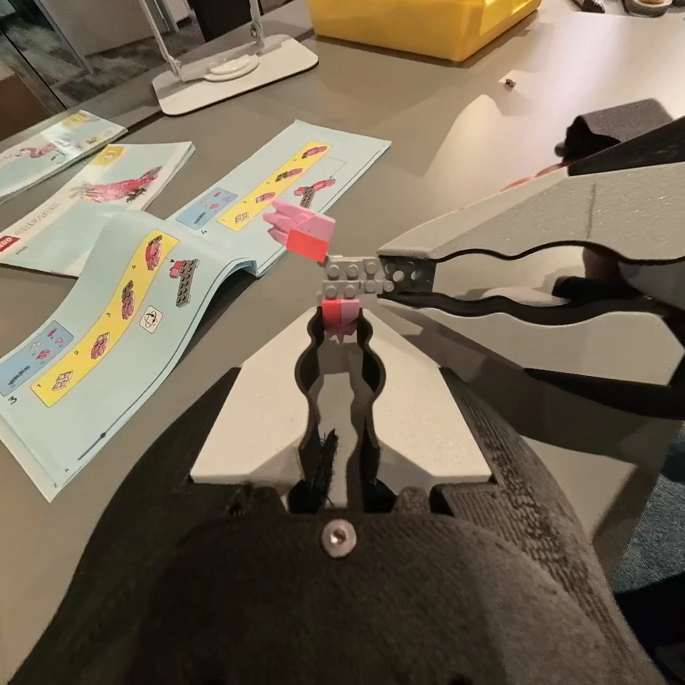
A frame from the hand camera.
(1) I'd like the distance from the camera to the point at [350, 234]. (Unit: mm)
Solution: 232mm
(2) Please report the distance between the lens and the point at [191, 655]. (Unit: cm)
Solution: 3.8cm
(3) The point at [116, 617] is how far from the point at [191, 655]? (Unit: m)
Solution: 0.013m
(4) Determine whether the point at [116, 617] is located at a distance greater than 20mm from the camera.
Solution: yes
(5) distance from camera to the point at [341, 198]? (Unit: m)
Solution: 0.255m
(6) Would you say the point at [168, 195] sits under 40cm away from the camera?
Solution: yes
